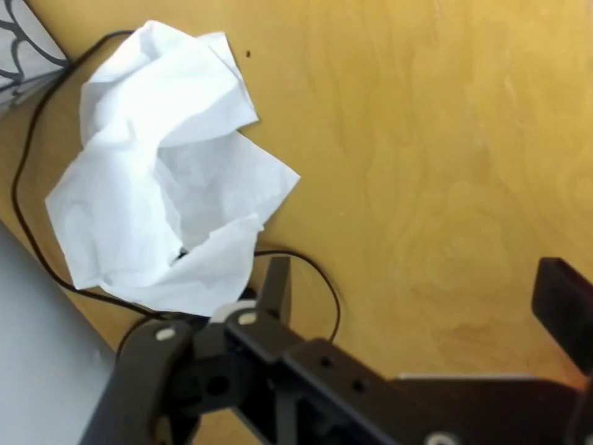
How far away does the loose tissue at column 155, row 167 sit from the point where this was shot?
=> 29.3cm.
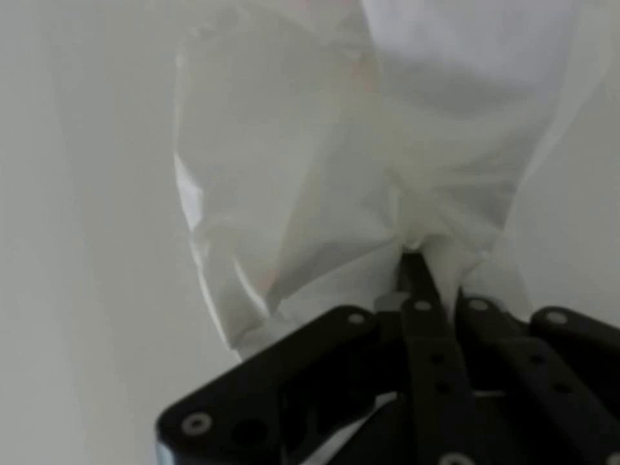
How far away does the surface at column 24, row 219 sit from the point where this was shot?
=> 24.6cm.
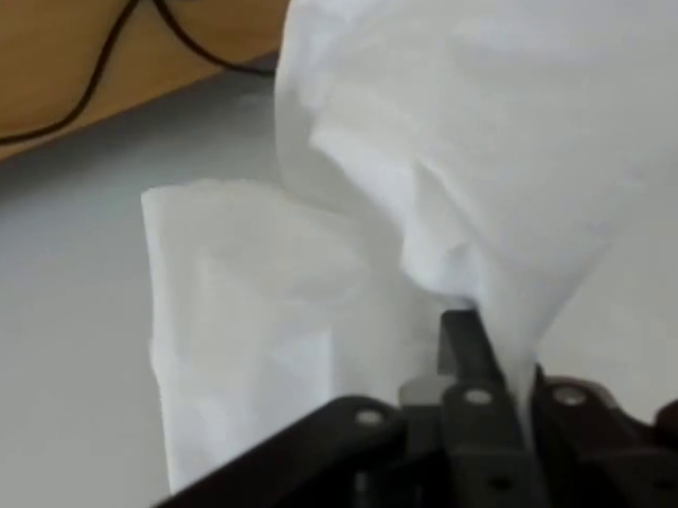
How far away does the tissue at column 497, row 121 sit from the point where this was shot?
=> 16.0cm.
